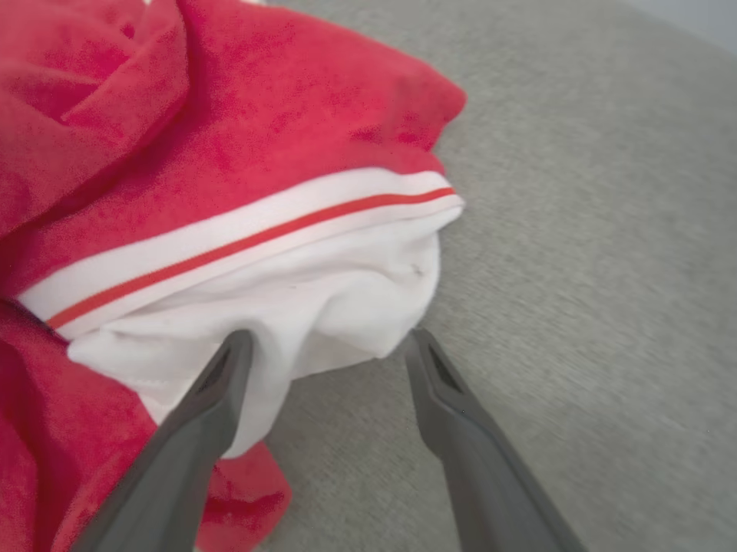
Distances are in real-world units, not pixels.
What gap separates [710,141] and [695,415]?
0.146 m

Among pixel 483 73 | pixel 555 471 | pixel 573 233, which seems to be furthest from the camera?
pixel 483 73

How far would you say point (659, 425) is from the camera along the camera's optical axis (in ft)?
0.484

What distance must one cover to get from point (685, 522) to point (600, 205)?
123 mm

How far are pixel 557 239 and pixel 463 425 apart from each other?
0.386 ft

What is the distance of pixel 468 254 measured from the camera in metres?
0.162

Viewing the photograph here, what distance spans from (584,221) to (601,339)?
0.051 m

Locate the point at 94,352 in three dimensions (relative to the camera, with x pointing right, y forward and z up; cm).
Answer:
(-7.4, 9.5, -2.1)

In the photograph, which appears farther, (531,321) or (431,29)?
(431,29)

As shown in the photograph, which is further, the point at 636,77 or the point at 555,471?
the point at 636,77

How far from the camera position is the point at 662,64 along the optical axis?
238 millimetres

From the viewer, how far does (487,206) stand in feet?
0.563

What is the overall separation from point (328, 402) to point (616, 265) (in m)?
0.130

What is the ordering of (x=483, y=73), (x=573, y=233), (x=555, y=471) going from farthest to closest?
(x=483, y=73) → (x=573, y=233) → (x=555, y=471)

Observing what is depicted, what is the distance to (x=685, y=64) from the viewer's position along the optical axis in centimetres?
24.4

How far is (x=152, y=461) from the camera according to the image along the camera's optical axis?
0.062 metres

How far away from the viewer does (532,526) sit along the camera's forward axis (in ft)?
0.199

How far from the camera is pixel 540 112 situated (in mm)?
199

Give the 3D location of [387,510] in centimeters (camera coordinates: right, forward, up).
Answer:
(0.6, 12.9, -7.9)

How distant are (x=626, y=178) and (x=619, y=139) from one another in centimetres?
2.4

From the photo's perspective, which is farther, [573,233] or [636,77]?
[636,77]

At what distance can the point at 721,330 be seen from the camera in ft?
0.541

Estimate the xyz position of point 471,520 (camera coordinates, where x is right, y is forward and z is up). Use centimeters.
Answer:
(1.8, 6.9, -4.3)
